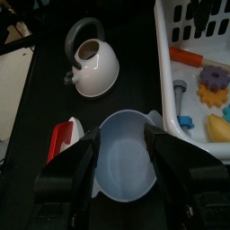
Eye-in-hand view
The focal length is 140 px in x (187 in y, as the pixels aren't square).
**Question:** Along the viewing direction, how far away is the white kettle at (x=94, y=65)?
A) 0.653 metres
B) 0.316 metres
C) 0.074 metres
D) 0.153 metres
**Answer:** B

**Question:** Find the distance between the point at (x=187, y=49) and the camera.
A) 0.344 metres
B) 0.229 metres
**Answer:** A

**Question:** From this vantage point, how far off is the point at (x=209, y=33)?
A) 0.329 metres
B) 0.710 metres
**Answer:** A

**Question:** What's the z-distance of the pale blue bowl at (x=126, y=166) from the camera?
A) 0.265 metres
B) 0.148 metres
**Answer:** A

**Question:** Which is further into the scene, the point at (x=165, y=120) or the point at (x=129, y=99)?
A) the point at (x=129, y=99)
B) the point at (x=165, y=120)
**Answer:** A

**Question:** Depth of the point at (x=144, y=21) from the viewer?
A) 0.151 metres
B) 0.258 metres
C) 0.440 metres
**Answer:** C

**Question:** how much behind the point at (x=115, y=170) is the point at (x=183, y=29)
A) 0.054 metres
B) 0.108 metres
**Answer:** A

